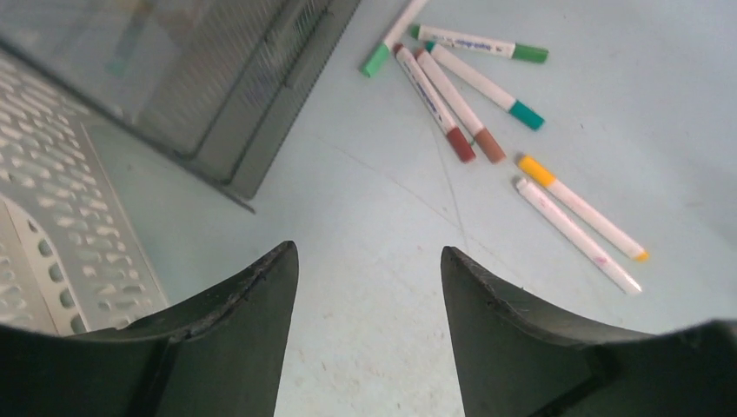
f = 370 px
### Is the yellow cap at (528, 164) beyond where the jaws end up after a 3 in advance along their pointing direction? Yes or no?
yes

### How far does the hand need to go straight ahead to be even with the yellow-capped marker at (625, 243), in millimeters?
About 83 mm.

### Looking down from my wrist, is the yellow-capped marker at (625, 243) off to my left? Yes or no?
no

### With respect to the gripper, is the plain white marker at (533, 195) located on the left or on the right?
That's right.

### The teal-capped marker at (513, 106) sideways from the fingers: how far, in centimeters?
Estimate: 12.4 cm right.

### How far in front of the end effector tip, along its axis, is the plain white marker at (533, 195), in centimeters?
Around 11.9 cm to go.

